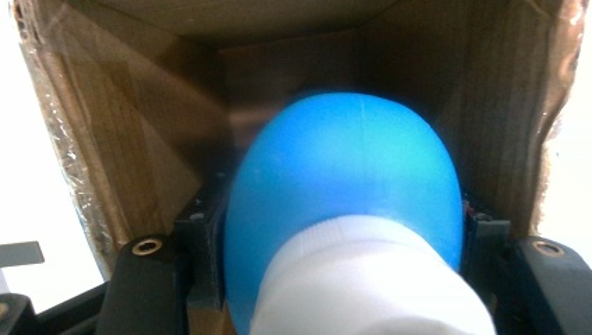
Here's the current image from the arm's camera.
<question>I want to know how far the point at (63, 253) is from the blue bottle at (341, 189). Roughly is fine.</question>
<answer>Roughly 0.28 meters</answer>
<question>Which lies at the greater depth: the blue bottle at (341, 189) or the point at (63, 253)?</question>
<answer>The point at (63, 253)</answer>
<question>i need the depth for the point at (372, 74)
Roughly is fine.</question>
<answer>Roughly 0.18 meters</answer>
<question>The point at (231, 52) vs the point at (335, 166): is the first one farther from the camera? (yes/no)</question>
<answer>Yes</answer>
